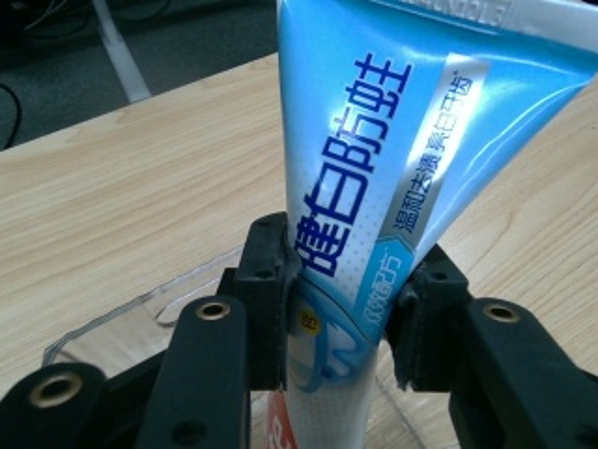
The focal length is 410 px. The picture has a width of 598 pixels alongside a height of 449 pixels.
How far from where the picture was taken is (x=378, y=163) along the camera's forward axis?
3.01 inches

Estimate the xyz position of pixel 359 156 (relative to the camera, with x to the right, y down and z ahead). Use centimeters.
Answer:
(1.1, -1.3, 7.7)

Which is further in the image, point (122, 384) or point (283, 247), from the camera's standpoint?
point (283, 247)

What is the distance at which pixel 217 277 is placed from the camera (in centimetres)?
24.2

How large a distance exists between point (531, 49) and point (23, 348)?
0.842ft

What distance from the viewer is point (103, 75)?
129.8 cm

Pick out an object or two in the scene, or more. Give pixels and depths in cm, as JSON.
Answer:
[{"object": "blue toothpaste tube", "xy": [365, 188], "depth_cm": 7.8}]

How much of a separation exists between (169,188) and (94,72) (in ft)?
4.176

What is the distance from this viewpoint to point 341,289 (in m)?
0.084

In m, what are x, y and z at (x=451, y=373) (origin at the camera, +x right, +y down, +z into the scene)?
(0.030, 0.029, 0.079)

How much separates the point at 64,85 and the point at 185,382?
1491 mm

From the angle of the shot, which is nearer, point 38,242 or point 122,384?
point 122,384

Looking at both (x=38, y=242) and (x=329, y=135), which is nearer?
(x=329, y=135)

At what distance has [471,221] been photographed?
0.877 ft

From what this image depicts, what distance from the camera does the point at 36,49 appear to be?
4.471ft

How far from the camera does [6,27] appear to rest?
115.0 cm

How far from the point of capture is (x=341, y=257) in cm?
8.2
